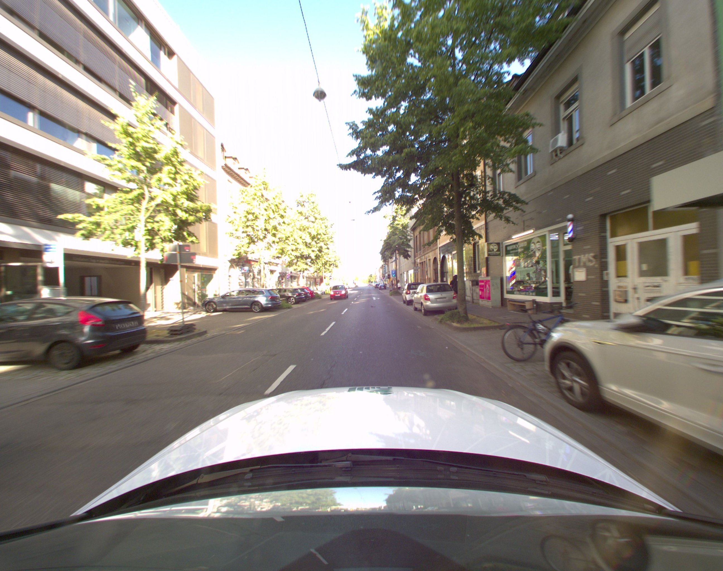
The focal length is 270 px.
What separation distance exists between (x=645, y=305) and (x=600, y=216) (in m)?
6.98

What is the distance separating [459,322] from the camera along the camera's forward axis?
9446 mm

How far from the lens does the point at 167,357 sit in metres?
6.36

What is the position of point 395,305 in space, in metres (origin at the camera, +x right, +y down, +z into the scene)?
(2.04, 1.48, 18.95)

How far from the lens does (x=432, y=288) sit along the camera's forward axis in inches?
496

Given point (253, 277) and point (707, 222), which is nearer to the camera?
point (707, 222)

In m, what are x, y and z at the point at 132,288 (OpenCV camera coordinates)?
(-15.58, 0.29, 18.00)

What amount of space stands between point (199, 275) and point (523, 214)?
20858 mm

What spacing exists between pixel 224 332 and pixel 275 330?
191 centimetres

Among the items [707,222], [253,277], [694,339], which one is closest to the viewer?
[694,339]

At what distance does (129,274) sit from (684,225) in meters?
25.8

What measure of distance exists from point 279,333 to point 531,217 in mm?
10511

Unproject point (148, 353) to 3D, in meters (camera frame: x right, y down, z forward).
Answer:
(-5.45, 1.72, 6.76)

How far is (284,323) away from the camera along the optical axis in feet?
36.4

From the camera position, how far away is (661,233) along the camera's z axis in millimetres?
6327

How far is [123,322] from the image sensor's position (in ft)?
20.4

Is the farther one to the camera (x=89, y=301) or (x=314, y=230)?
(x=314, y=230)

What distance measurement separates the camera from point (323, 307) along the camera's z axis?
18.6 m

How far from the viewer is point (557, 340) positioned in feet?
11.3

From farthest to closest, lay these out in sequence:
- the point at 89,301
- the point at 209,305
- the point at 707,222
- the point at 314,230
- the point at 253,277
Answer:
1. the point at 253,277
2. the point at 314,230
3. the point at 209,305
4. the point at 89,301
5. the point at 707,222

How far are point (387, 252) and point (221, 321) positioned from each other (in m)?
24.5

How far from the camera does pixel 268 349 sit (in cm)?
658

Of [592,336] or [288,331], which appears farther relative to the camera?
[288,331]
